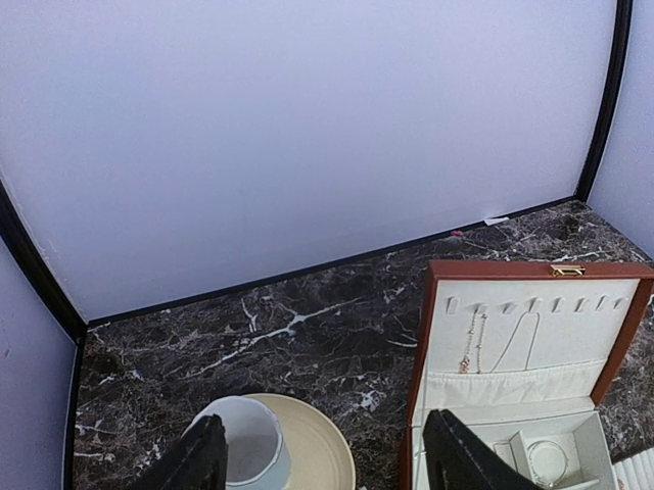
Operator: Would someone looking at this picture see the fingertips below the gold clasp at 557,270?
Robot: yes
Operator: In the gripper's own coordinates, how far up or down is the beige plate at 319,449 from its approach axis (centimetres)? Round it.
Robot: down 26 cm
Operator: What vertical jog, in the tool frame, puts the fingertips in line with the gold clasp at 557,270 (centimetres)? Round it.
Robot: down 3 cm
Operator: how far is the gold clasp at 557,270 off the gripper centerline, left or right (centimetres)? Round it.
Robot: right 19 cm
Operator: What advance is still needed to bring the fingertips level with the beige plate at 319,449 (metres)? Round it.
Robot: 0.16 m
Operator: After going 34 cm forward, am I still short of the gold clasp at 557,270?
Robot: no
